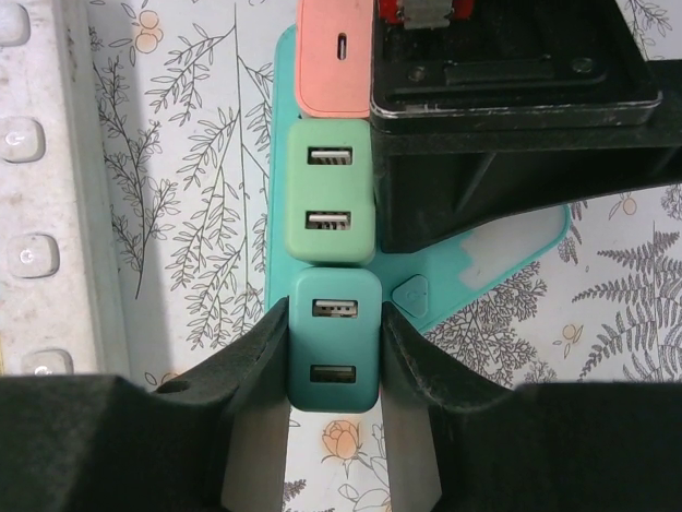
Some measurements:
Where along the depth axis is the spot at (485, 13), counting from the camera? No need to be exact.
91 mm.
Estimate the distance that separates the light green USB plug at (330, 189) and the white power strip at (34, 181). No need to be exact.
112 mm.
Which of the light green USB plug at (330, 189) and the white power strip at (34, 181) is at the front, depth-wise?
The light green USB plug.
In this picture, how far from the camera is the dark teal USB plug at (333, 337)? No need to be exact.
119 mm.
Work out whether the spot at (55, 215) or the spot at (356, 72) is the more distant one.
The spot at (55, 215).
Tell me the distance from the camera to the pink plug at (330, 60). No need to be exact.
126 mm.
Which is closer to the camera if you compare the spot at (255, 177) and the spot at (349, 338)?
The spot at (349, 338).
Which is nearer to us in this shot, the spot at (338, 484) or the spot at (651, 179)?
The spot at (651, 179).
